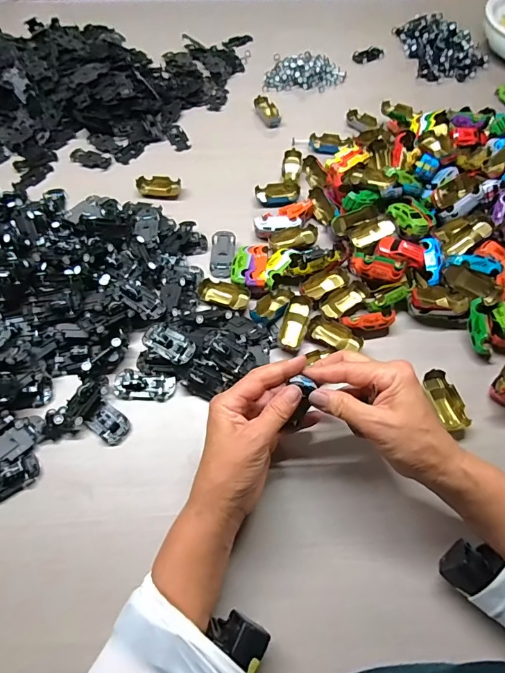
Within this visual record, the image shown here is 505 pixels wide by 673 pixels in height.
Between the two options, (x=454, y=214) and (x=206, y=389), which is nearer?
(x=206, y=389)

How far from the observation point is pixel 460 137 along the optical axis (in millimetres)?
589

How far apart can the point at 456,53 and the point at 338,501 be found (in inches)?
32.48

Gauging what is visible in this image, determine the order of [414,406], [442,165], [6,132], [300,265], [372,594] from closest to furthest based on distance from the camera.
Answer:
[414,406] < [372,594] < [300,265] < [442,165] < [6,132]

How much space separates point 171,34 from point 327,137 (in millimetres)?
431

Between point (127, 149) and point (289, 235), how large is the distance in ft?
1.007

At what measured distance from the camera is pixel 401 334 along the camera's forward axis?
476 mm

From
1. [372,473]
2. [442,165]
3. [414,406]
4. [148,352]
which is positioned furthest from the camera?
[442,165]

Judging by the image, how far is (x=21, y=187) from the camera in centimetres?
58.8

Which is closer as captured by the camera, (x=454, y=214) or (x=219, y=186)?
(x=454, y=214)

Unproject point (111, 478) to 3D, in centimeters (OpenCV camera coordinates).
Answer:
(-13.7, 13.8, 38.9)

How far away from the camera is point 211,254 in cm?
51.9

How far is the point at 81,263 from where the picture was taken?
1.500 ft

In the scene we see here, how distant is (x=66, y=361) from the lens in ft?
1.463

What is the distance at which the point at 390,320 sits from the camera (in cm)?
45.9

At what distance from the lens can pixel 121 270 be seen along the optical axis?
494 millimetres

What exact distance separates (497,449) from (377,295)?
0.688ft

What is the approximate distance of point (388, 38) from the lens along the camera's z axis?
79.8 centimetres

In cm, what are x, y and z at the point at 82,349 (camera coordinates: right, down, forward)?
(-18.6, 1.4, 44.0)

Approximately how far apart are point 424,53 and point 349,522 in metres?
0.837

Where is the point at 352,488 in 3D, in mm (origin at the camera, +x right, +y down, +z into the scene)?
(97, 147, 388)

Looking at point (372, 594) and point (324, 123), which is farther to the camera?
point (324, 123)
